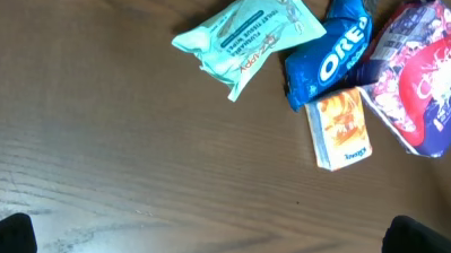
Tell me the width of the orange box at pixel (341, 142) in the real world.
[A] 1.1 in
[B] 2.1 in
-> [B]
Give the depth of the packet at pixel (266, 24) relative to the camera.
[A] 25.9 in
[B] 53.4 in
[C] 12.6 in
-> [C]
